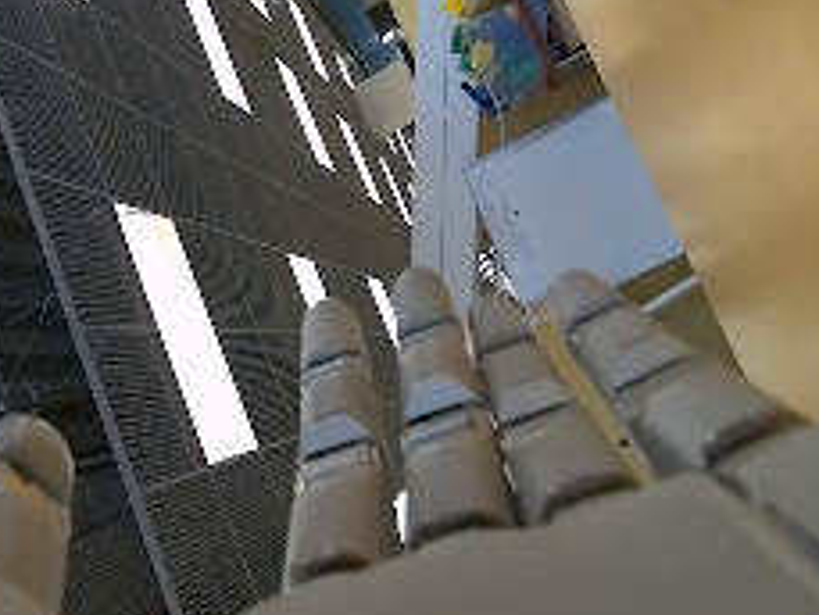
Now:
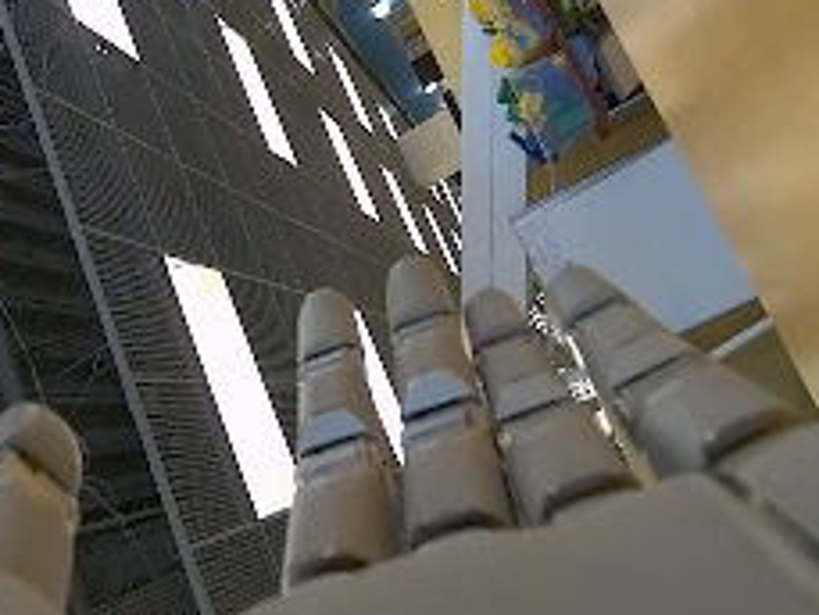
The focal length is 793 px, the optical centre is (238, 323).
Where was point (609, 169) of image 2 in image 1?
[555, 123]
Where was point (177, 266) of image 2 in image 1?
[127, 213]
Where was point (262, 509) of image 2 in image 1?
[213, 455]
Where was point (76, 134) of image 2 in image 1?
[22, 75]
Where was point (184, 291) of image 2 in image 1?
[134, 238]
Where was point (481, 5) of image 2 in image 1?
out of view
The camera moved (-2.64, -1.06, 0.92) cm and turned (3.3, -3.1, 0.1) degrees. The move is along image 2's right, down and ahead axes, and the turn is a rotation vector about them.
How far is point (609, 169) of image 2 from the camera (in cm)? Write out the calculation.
Same point in image 1: (555, 123)
Lens distortion: small, but non-square pixels can throw off triangulation
Depth by eye ≈ 453.2 cm
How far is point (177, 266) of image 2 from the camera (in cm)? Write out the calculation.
Same point in image 1: (127, 213)
Lens distortion: small, but non-square pixels can throw off triangulation
Depth by eye ≈ 332.3 cm
